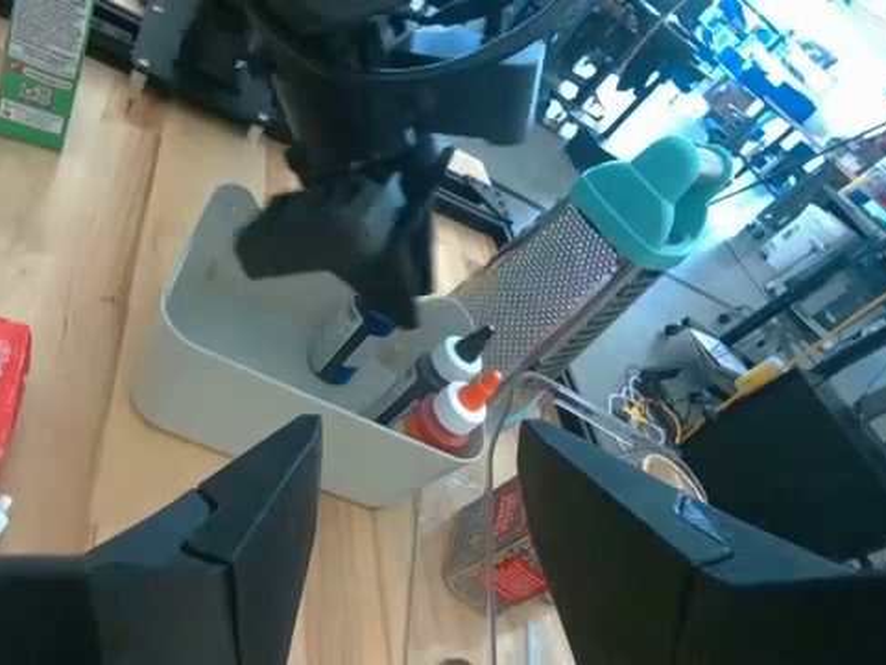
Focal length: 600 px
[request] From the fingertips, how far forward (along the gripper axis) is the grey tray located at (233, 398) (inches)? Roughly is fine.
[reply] Approx. 7 in.
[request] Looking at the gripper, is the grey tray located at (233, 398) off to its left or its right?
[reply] left
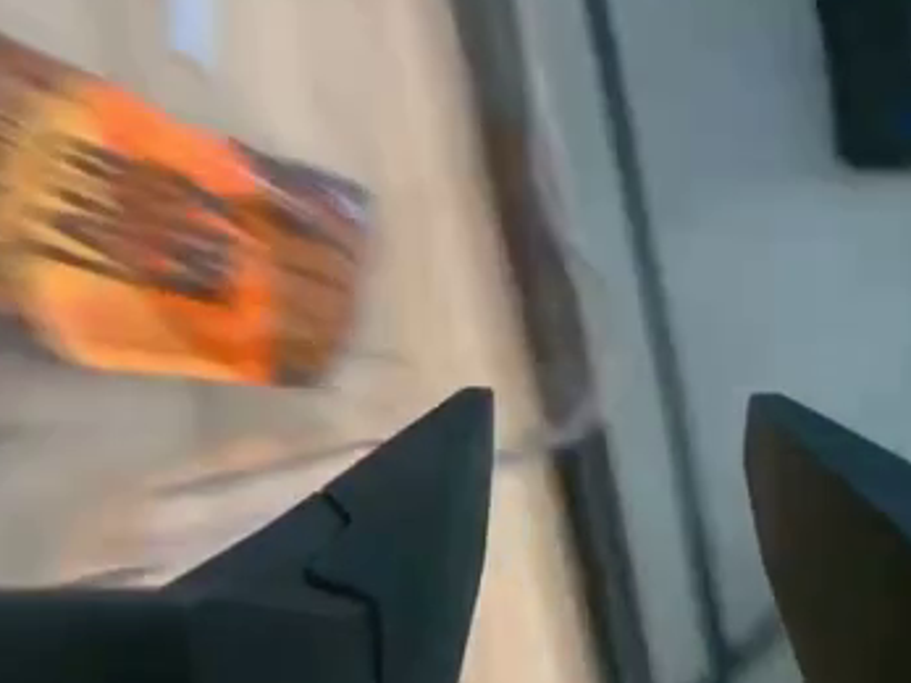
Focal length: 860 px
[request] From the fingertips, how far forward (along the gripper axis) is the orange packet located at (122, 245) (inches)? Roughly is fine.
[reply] Approx. 4 in.
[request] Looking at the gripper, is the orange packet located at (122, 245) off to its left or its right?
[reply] left
